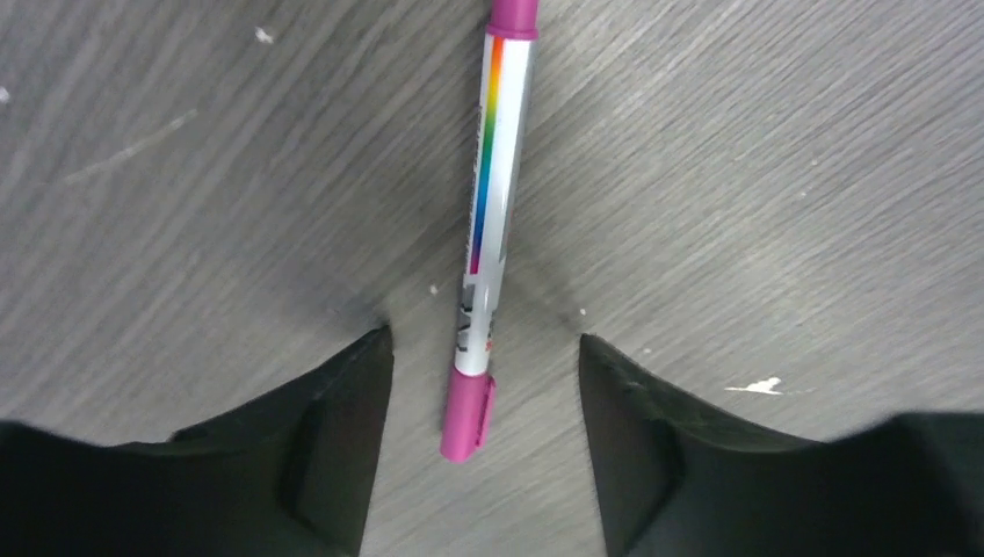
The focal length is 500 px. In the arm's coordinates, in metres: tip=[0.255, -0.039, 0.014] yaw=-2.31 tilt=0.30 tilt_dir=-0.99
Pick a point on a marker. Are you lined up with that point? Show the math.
Marker: pixel (511, 34)
Where the gripper would land: (483, 341)
Error right in the picture ≈ 0.005 m
Error up in the picture ≈ 0.083 m
Picture right, in the arm's axes = (cos(yaw), sin(yaw)) = (cos(-2.31), sin(-2.31)) = (-0.674, -0.739)
Picture up, in the arm's axes = (-sin(yaw), cos(yaw)) = (0.739, -0.674)
Move = error right × picture right + error up × picture up = 0.005 × (-0.674, -0.739) + 0.083 × (0.739, -0.674) = (0.058, -0.060) m
Target = tip + move = (0.255, -0.039) + (0.058, -0.060) = (0.313, -0.099) m
Distance to move = √(0.058² + (-0.060)²) = 0.083 m
Lined up (within 0.02 m)? 0.083 ≥ 0.02, so no
